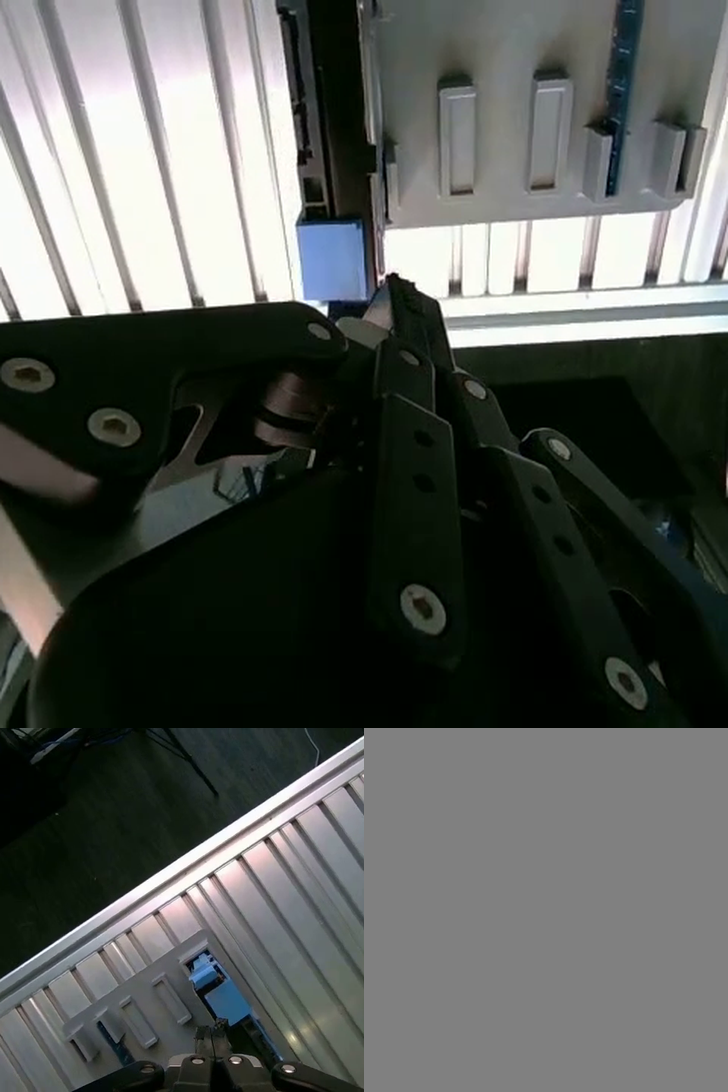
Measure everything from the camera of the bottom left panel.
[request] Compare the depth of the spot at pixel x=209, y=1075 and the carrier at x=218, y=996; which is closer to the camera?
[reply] The spot at pixel x=209, y=1075.
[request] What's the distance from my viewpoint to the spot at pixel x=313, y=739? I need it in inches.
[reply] ~47.0 in.
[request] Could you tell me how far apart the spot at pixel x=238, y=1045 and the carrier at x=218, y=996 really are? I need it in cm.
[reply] ~3.7 cm.
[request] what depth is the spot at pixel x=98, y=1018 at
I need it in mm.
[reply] ~325 mm.
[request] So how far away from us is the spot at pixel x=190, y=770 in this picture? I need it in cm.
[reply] ~120.3 cm.
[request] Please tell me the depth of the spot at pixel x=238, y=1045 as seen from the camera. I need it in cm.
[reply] ~19.9 cm.
